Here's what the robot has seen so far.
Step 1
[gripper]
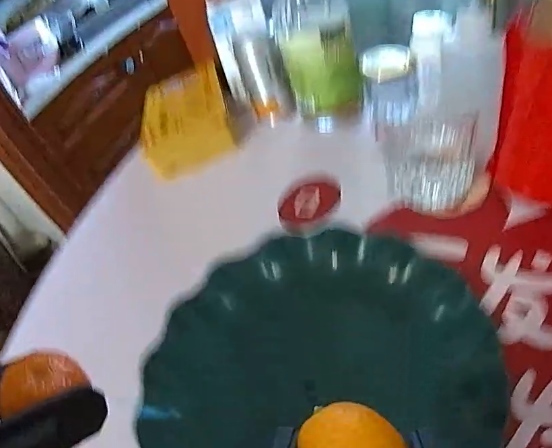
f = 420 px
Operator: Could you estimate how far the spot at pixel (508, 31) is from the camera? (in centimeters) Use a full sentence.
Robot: The camera depth at the spot at pixel (508, 31) is 22.0 cm.
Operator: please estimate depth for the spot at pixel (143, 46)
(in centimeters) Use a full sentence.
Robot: The spot at pixel (143, 46) lies at roughly 140.2 cm from the camera.
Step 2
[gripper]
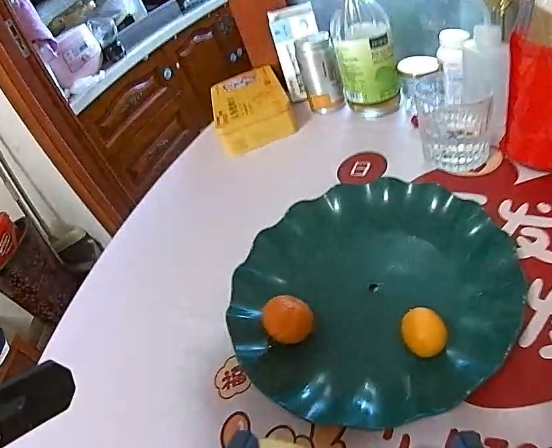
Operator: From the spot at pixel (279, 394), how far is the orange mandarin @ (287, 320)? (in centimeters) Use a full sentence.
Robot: The vector from the spot at pixel (279, 394) to the orange mandarin @ (287, 320) has a length of 5.6 cm.
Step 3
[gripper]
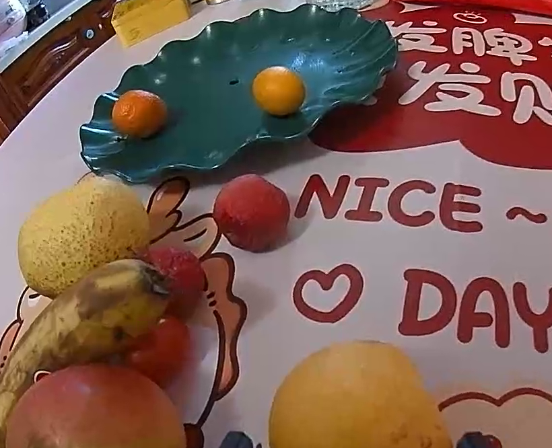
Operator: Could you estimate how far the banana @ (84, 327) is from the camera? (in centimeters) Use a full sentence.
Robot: The distance between the lens and the banana @ (84, 327) is 13.0 cm.
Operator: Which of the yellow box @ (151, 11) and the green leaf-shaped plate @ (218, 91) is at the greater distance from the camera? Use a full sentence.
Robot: Seen from the camera, of the yellow box @ (151, 11) and the green leaf-shaped plate @ (218, 91) the further one is the yellow box.
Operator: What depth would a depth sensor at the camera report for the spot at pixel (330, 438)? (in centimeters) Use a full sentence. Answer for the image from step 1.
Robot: The spot at pixel (330, 438) lies at roughly 9.7 cm from the camera.
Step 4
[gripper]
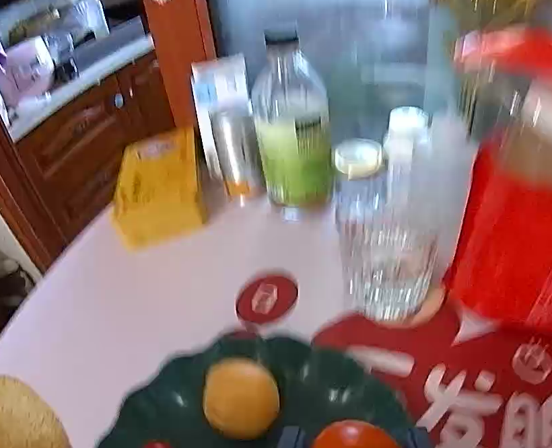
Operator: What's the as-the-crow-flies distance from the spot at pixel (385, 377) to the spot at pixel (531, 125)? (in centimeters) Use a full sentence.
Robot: From the spot at pixel (385, 377) to the spot at pixel (531, 125) it is 21.1 cm.
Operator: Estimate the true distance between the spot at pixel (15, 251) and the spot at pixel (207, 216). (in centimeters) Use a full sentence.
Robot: The direct distance between the spot at pixel (15, 251) and the spot at pixel (207, 216) works out to 107.6 cm.
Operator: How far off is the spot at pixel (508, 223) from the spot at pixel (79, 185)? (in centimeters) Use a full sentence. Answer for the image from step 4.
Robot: The straight-line distance between the spot at pixel (79, 185) and the spot at pixel (508, 223) is 135.1 cm.
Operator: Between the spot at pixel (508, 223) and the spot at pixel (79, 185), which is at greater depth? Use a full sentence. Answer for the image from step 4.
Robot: Of the spot at pixel (508, 223) and the spot at pixel (79, 185), the more distant from the viewpoint is the spot at pixel (79, 185).
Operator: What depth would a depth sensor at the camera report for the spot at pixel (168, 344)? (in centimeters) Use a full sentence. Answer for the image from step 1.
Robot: The spot at pixel (168, 344) is at a depth of 28.7 cm.
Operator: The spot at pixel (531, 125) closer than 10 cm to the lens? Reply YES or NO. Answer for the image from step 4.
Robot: NO.
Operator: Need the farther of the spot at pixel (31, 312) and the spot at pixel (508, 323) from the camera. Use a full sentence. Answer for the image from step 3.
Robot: For the spot at pixel (31, 312) versus the spot at pixel (508, 323), the deeper object is the spot at pixel (31, 312).
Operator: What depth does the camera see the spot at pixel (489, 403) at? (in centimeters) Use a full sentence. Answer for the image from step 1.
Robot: From the lens, the spot at pixel (489, 403) is about 18.9 cm away.
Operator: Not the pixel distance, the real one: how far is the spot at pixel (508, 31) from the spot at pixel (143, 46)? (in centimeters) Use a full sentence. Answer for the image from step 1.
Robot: The distance from the spot at pixel (508, 31) to the spot at pixel (143, 46) is 145.8 cm.
